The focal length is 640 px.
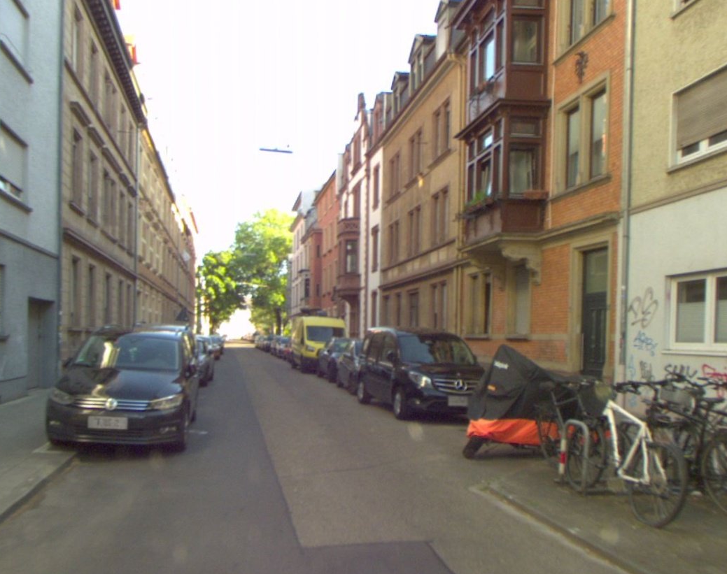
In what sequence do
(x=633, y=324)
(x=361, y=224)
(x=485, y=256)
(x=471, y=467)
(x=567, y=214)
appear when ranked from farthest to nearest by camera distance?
(x=361, y=224) → (x=485, y=256) → (x=567, y=214) → (x=633, y=324) → (x=471, y=467)

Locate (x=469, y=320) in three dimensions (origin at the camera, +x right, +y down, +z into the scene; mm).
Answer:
(3277, 1157, 21272)

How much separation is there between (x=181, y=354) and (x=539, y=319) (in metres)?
10.2

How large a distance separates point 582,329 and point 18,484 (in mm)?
12140

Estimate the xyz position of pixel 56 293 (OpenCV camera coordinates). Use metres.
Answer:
(-7.72, 0.15, 15.12)

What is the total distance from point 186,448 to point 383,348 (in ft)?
18.2

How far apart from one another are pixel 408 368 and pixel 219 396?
6159mm

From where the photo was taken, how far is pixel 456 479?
755 centimetres

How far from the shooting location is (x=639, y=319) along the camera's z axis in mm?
12717

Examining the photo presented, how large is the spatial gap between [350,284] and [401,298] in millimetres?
8184

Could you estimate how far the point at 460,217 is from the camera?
22.4 metres

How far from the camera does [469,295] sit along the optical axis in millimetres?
21370

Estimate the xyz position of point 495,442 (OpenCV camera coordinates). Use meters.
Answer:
(1.57, 1.93, 7.92)

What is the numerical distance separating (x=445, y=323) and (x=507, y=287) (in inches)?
233

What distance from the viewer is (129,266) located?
2600 cm

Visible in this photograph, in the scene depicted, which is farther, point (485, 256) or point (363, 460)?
point (485, 256)

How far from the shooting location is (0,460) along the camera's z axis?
726 cm

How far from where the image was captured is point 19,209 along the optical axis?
1232 centimetres

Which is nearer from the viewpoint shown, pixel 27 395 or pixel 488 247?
pixel 27 395

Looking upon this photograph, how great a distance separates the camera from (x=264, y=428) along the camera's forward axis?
11.0 metres

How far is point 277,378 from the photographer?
22748 millimetres

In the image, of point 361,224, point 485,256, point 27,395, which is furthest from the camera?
point 361,224

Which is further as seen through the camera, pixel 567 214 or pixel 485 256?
pixel 485 256
